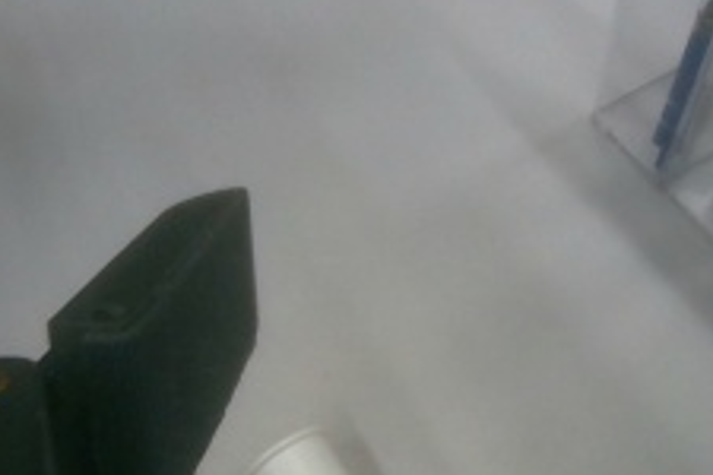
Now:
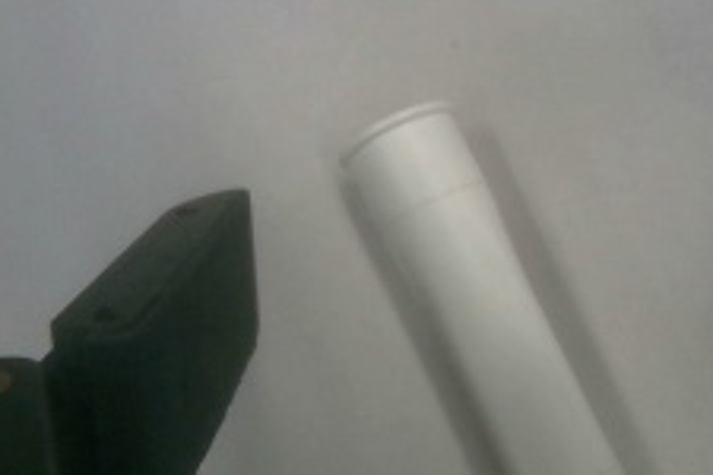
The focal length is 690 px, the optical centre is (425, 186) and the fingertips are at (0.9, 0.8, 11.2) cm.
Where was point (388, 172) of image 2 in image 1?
out of view
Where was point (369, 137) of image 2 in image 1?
[262, 462]
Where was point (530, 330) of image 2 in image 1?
out of view
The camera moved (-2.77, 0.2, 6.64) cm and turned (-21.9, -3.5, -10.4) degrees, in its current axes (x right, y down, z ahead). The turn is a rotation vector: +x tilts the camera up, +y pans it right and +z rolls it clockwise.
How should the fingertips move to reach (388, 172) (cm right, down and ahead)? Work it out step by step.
Match in image 1: out of view, so can't triangulate
Depth ≈ 13.3 cm
Right of the camera = (x − centre x) × depth / focal length = (388 − 425) × 13.3 / 690 = -0.7 cm
Down from the camera = (y − centre y) × depth / focal length = (172 − 186) × 13.3 / 690 = -0.3 cm
Offset = (right, down, depth) − fingertips = (-0.7, -0.3, 13.3) − (0.9, 0.8, 11.2) = (-1.6, -1.1, 2.1) cm
Between the fingers? no
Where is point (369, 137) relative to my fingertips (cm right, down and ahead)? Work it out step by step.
Match in image 1: (262, 462)
Lens distortion: small
Corrected for the turn = (262, 462) rotated by (21.9, 3.5, 10.4) degrees = (295, 157)
Parallax in x = 295 − 369 = -74 px
Pixels from centre = 295 − 425 = -130 px
Depth = (focal length × move right − pixels from centre × move ahead) / parallax = (690 × (-2.77) − (-130) × 6.64) / (-74) = (-1911.3 − (-863.2)) / (-74) = -1048.1 / (-74) = 14.2 cm
Right of the camera = (x − centre x) × depth / focal length = (369 − 425) × 14.2 / 690 = -1.2 cm
Down from the camera = (y − centre y) × depth / focal length = (137 − 186) × 14.2 / 690 = -1.0 cm
Offset = (right, down, depth) − fingertips = (-1.2, -1.0, 14.2) − (0.9, 0.8, 11.2) = (-2.1, -1.8, 3.0) cm
Between the fingers? no
